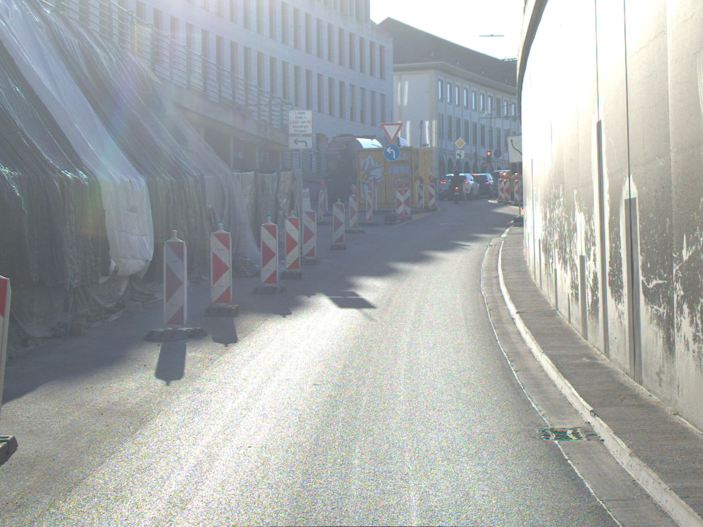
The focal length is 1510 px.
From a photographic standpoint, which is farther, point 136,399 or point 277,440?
point 136,399

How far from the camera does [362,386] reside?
13831mm

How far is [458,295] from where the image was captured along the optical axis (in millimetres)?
25463

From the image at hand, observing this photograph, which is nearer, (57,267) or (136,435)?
(136,435)

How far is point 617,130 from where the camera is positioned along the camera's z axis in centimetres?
1434

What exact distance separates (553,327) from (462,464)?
9.23 metres

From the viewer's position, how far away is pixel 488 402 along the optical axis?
505 inches

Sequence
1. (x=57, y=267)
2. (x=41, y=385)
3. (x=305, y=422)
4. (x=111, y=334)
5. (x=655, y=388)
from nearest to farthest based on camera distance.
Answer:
(x=305, y=422), (x=655, y=388), (x=41, y=385), (x=57, y=267), (x=111, y=334)

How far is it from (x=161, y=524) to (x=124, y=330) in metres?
12.0

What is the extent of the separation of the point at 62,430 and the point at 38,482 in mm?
2150

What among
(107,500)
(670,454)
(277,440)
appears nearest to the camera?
(107,500)

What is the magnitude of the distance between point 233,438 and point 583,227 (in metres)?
8.39

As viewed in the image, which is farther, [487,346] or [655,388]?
[487,346]

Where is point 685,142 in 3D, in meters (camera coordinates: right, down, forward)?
(2.40, -0.86, 10.81)

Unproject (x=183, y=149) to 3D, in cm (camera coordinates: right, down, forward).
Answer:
(-323, -217, 2892)

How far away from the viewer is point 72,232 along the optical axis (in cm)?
1757

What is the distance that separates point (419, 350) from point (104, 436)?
22.3 feet

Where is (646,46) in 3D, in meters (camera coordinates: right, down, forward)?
(2.44, -1.78, 12.41)

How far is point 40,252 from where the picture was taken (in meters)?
15.9

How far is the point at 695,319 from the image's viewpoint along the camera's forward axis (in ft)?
34.7

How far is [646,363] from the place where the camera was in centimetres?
1295

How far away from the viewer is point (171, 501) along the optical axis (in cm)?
837

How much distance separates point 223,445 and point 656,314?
13.3 ft
